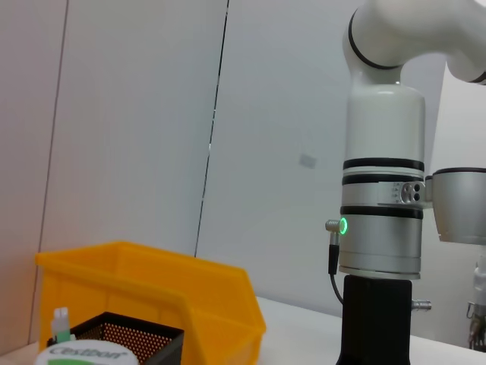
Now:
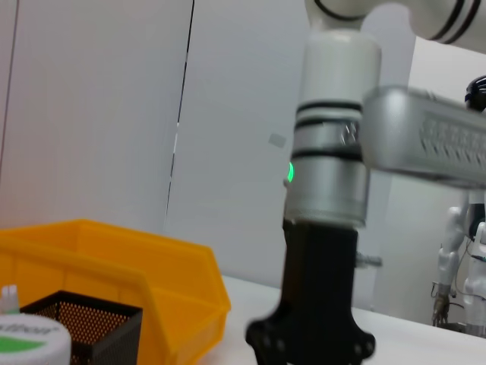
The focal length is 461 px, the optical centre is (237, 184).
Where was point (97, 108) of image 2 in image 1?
[134, 133]
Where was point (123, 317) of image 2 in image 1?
[165, 338]
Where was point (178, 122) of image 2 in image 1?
[210, 144]
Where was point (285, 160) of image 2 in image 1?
[316, 180]
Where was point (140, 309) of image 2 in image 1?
[182, 332]
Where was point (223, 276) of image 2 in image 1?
[257, 297]
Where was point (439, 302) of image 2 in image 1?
[475, 323]
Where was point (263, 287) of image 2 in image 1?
[295, 309]
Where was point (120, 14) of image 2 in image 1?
[156, 44]
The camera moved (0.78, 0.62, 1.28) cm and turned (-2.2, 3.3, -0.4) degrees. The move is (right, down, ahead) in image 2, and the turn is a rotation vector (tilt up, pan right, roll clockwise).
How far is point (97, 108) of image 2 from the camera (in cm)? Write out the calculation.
Match in image 1: (134, 133)
Lens distortion: small
With the camera's turn undone = (134, 133) rotated by (2.2, -3.3, 0.4) degrees = (106, 113)
Disparity in x = 106 - 97 = 9 px, too small to triangulate
Depth ≈ 66.3 cm
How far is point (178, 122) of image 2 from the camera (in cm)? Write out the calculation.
Match in image 1: (210, 144)
Lens distortion: small
With the camera's turn undone = (210, 144) rotated by (2.2, -3.3, 0.4) degrees = (183, 126)
Disparity in x = 183 - 178 = 5 px, too small to triangulate
Depth ≈ 90.2 cm
